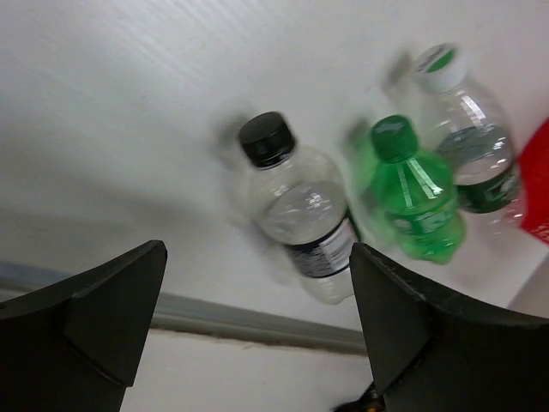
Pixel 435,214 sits 26.0 cm from the camera.
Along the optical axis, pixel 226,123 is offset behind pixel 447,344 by 13.7 cm.
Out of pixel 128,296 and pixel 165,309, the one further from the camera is pixel 165,309.
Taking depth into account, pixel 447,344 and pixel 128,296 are 9.4 cm apart.
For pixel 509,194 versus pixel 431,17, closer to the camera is pixel 431,17.
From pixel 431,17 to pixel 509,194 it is 17.0 cm.
